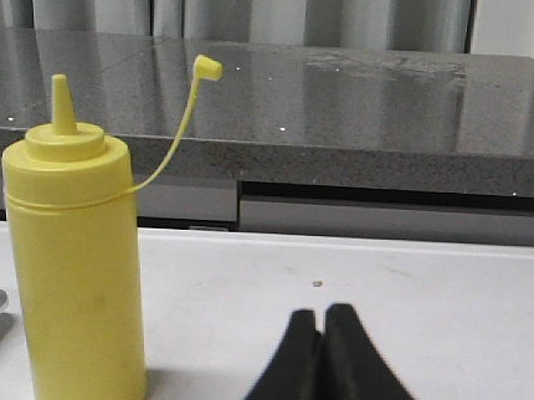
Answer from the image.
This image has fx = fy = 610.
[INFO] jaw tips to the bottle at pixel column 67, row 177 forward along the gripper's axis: 17.8 cm
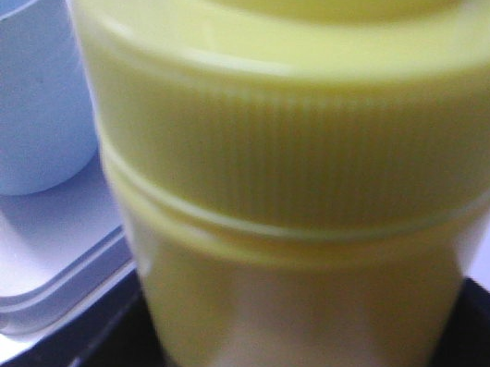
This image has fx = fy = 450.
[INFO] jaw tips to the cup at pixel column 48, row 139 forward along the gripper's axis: 8.2 cm
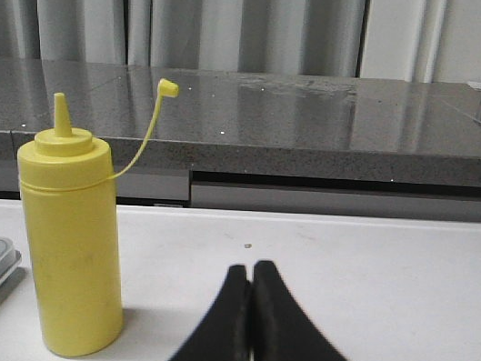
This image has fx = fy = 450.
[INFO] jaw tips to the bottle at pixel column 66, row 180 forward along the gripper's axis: 17.7 cm
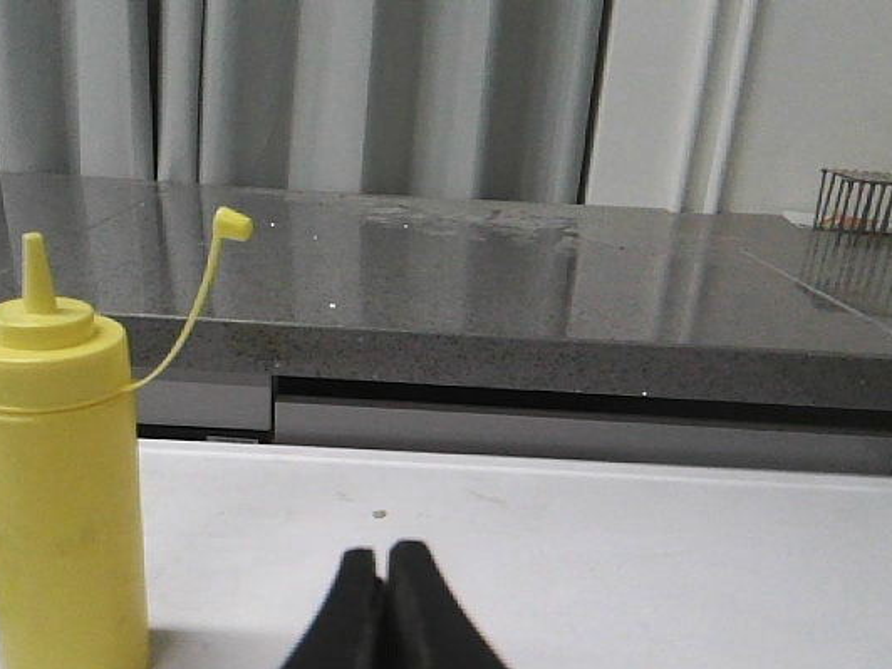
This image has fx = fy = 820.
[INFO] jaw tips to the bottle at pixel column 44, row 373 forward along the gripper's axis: 17.8 cm
